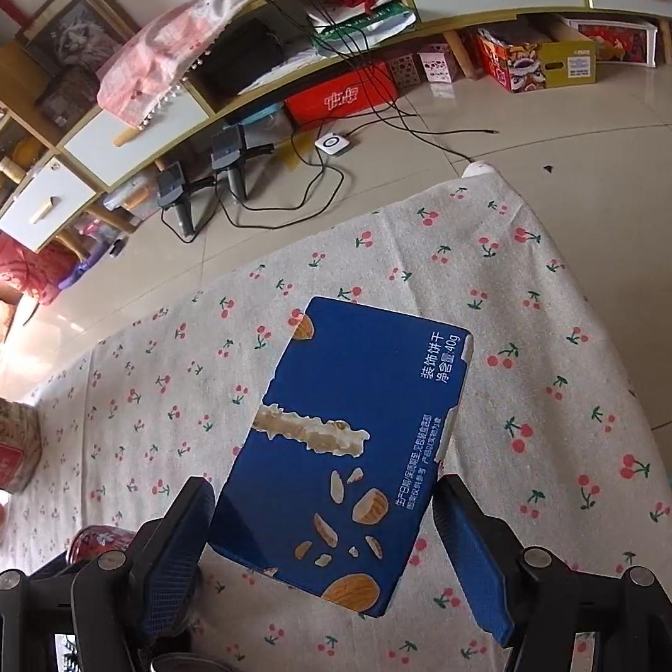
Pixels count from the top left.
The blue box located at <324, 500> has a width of 5.6 cm.
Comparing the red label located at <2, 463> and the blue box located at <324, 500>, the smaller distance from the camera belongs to the blue box.
